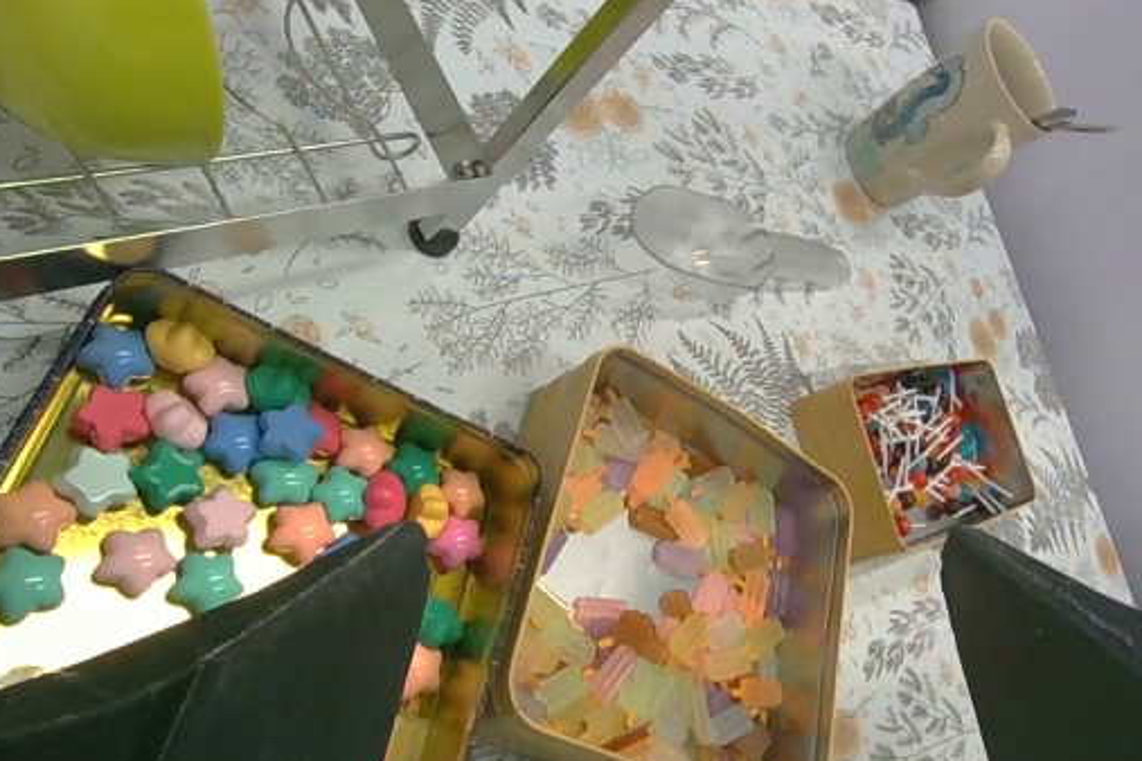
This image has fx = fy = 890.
The span of the pale mug @ x=947, y=131 along its longest direction is 6.3 inches.
Seen from the camera, of the gold tin @ x=701, y=419 and the pale mug @ x=947, y=131 the further one is the pale mug.
Between the gold tin @ x=701, y=419 and the pale mug @ x=947, y=131, the distance is 13.3 inches.
